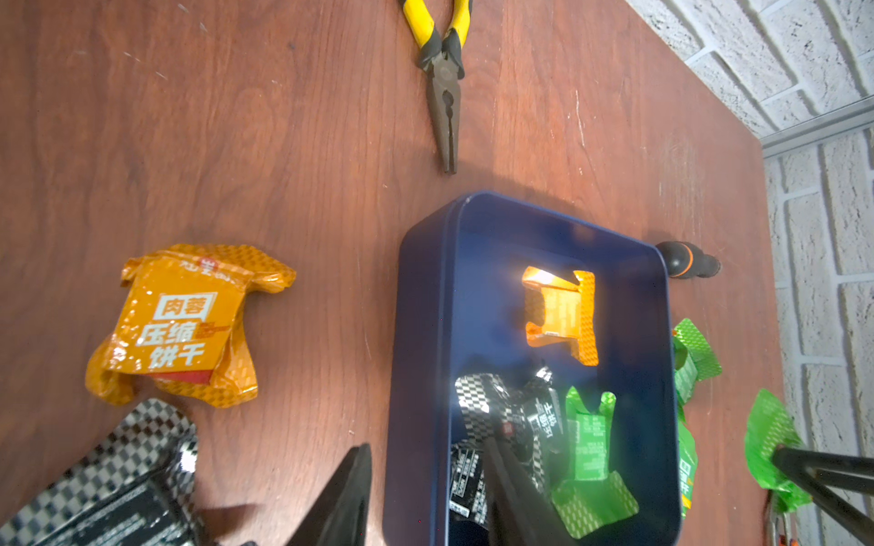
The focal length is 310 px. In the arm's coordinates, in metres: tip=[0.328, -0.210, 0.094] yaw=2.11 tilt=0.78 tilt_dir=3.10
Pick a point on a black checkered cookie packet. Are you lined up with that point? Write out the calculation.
Black checkered cookie packet: pixel (156, 435)
Spot straight below the gripper: (359, 401)
Offset right in the image ≈ -0.082 m
Offset up in the image ≈ -0.001 m
Image right, in the arm's axes = (cos(yaw), sin(yaw)) = (cos(2.11), sin(2.11)) = (-0.513, 0.858)
Image up, in the arm's axes = (-sin(yaw), cos(yaw)) = (-0.858, -0.513)
Move = offset right * image right + offset up * image up = -0.082 * (-0.513, 0.858) + (-0.001) * (-0.858, -0.513) = (0.043, -0.070) m
New position = tip + move = (0.328, -0.210) + (0.043, -0.070) = (0.371, -0.280) m
Distance to move = sqrt(0.043^2 + (-0.070)^2) = 0.082 m
Lined up (within 0.02 m)? 0.082 >= 0.02, so no
